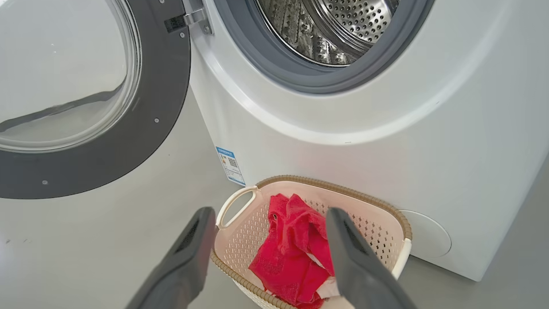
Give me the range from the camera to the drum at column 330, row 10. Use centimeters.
67.4cm
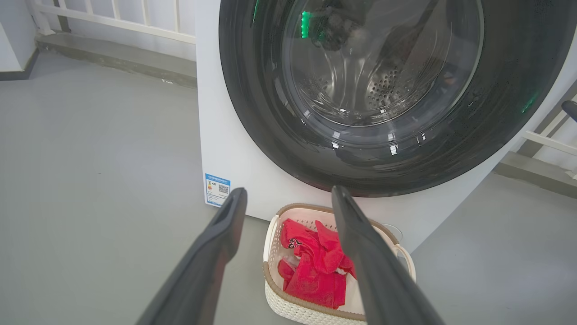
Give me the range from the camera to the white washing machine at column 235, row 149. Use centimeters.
49.4cm
